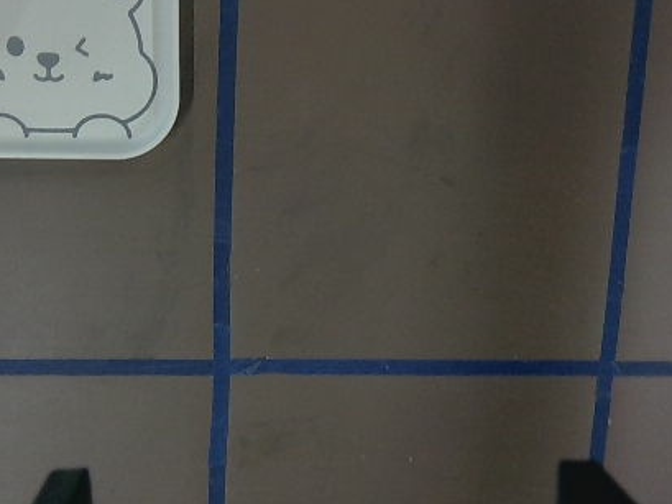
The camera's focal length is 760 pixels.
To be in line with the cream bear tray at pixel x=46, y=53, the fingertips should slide 13.1 cm to the left.
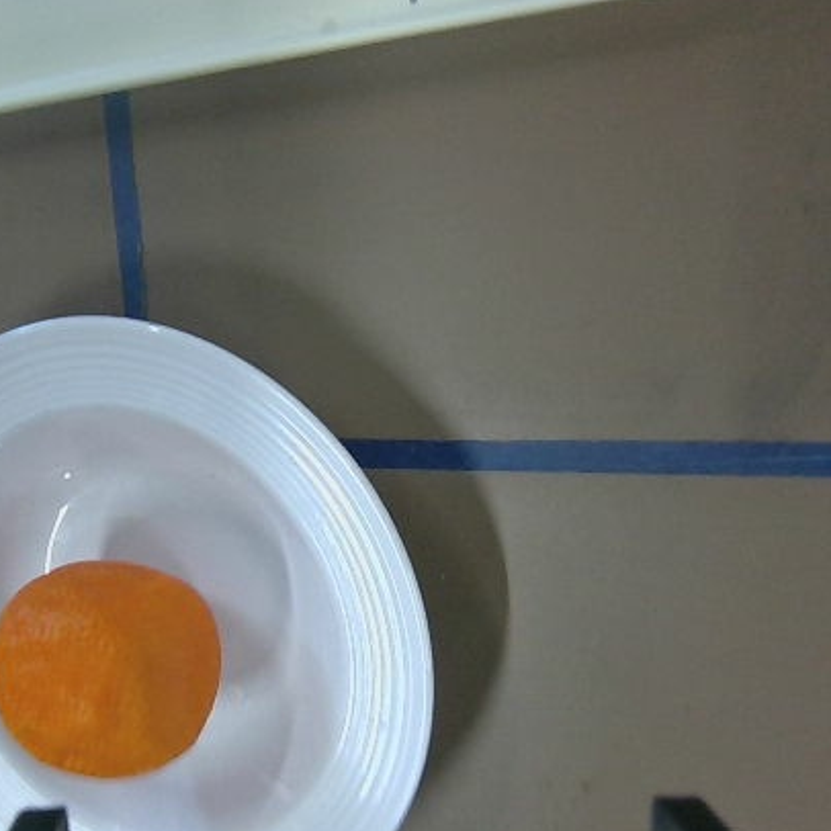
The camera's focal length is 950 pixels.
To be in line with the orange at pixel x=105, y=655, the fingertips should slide 6.8 cm to the left.
